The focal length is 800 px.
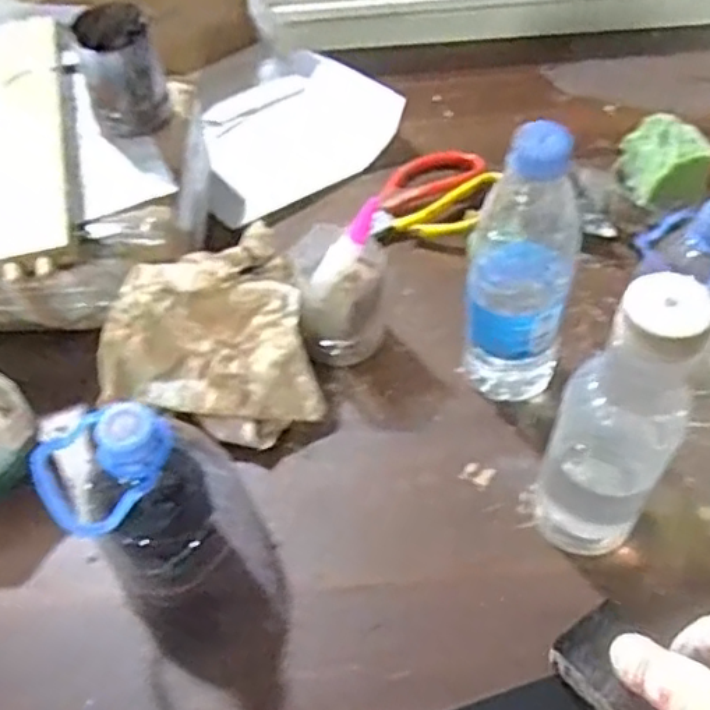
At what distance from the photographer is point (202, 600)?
504 millimetres

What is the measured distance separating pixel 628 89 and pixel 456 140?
165 mm

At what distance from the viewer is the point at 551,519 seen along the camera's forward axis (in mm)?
526

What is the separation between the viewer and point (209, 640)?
0.49m

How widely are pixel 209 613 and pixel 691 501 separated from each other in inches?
12.63

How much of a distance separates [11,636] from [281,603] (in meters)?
0.17

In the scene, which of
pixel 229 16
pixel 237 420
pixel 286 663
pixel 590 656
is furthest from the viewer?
pixel 229 16

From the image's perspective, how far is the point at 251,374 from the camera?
549 millimetres

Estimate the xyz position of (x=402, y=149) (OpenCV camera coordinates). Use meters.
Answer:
(0.044, -0.191, 0.758)

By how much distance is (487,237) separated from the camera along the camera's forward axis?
478 mm

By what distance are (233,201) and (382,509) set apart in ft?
1.03

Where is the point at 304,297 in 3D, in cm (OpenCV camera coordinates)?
(-3.6, -4.1, 57.4)

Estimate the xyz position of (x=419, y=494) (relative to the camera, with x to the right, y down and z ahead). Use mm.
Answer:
(44, 95, 546)

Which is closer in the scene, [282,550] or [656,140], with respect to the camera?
[282,550]

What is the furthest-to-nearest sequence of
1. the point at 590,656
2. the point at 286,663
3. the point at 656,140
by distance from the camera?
1. the point at 656,140
2. the point at 286,663
3. the point at 590,656

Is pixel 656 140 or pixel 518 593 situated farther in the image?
pixel 656 140

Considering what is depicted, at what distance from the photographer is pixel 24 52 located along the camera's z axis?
2.077ft

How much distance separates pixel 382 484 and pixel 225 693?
0.557 ft

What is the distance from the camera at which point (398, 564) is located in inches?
20.42

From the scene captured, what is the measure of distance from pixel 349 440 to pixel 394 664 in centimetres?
15.9

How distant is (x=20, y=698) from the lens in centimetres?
46.7

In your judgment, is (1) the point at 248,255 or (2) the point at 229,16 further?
(2) the point at 229,16

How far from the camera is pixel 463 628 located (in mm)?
494
